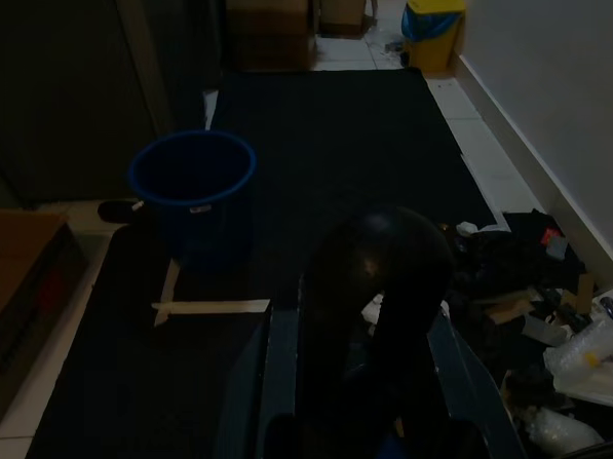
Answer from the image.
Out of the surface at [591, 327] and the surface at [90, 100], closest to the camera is the surface at [591, 327].
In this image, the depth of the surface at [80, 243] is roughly 109.5 centimetres.
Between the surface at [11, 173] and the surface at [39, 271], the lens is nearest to the surface at [39, 271].
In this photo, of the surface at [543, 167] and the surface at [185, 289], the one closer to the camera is the surface at [185, 289].
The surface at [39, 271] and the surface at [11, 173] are 40.9 centimetres apart.
